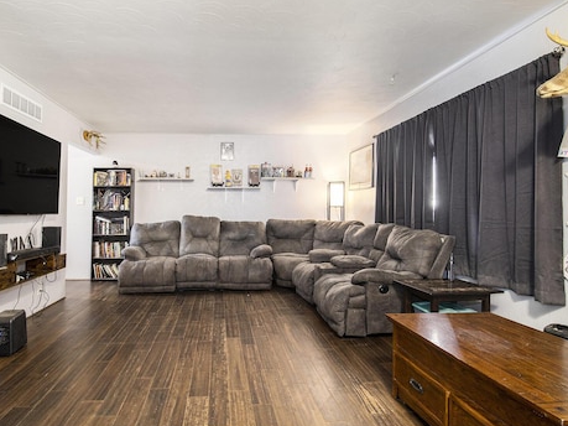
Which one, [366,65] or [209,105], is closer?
[366,65]

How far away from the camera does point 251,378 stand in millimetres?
2215

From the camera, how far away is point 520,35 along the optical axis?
2.80 meters

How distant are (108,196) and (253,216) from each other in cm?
249

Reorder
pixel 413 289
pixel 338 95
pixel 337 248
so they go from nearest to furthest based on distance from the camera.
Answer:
pixel 413 289, pixel 338 95, pixel 337 248

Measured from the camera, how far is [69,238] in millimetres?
5280

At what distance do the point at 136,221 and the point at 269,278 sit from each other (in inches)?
104

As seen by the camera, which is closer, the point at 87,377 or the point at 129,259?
the point at 87,377

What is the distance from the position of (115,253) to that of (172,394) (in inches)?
157

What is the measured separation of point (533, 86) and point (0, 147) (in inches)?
163

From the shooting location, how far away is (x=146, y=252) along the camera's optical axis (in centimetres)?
498

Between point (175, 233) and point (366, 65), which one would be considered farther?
point (175, 233)

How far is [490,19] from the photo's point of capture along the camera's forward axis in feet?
8.64

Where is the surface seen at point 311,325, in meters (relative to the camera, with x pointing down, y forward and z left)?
(1.12, 3.38, -0.25)

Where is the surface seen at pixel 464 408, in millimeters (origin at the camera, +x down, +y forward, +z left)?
(820, 1481, -745)

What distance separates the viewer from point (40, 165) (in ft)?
10.8

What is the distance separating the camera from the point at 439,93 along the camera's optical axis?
12.1 ft

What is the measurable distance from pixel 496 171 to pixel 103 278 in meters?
5.40

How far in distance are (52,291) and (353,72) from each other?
4217 mm

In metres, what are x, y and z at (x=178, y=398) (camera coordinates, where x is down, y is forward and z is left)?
(1.11, 1.91, 0.63)

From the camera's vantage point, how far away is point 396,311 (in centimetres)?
321

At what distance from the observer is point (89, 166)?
17.8ft

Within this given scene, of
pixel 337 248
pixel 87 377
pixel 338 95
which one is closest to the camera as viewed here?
pixel 87 377
